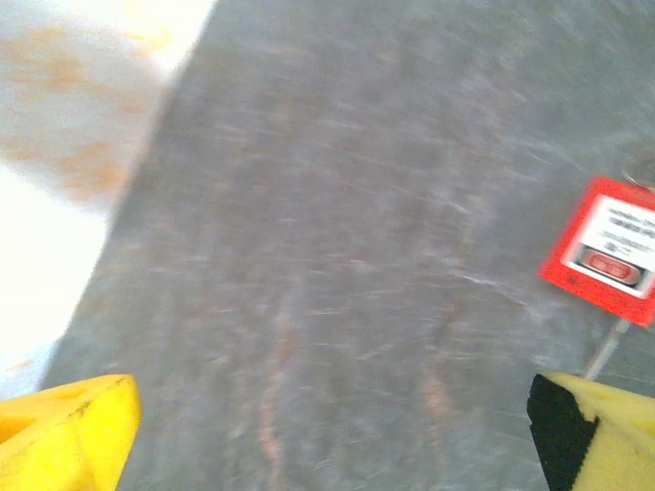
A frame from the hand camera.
Which of the two, the surface at x=263, y=420 or the surface at x=148, y=403, is further from the camera?
The surface at x=148, y=403.

Which of the two, the surface at x=282, y=198 or the surface at x=91, y=313, is further from the camera?
The surface at x=91, y=313.

Which of the two, the surface at x=248, y=32 or the surface at x=444, y=343, is further from the camera?
The surface at x=248, y=32.

What's the camera's distance to the surface at x=195, y=195? Roughly is fine.
About 13 inches.

If I drew a straight line from the surface at x=282, y=198 to the surface at x=263, y=420, how long would it be? Roughly is fine.
About 6 inches.

